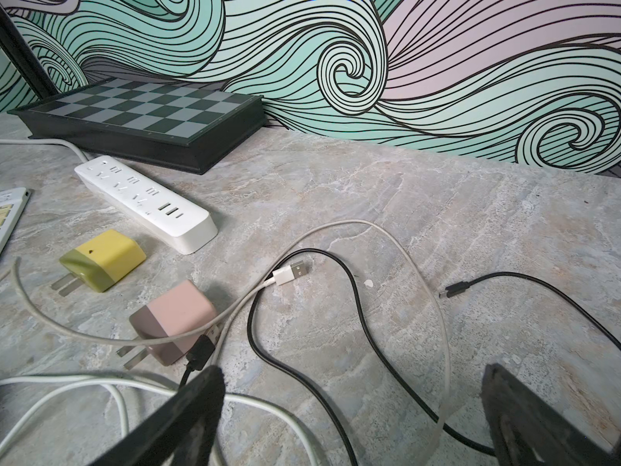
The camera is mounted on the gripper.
Is the yellow charger on the gripper's right or left side? Left
Along the gripper's pointing direction, how far is the fingertip plane from the yellow charger? Round it. 13 cm
